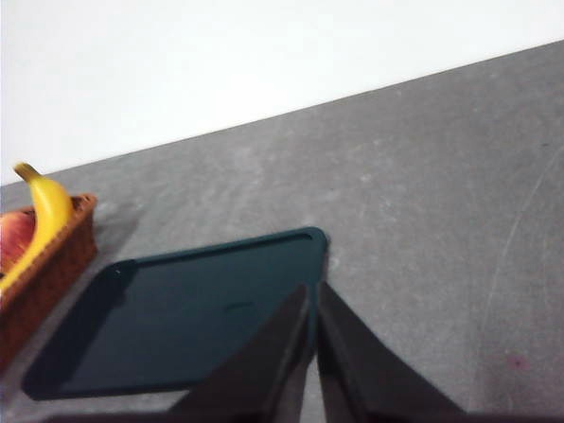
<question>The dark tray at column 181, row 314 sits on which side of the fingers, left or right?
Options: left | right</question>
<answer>left</answer>
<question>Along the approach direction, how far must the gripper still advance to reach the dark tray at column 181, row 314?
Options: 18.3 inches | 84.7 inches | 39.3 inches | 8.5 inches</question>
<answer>8.5 inches</answer>
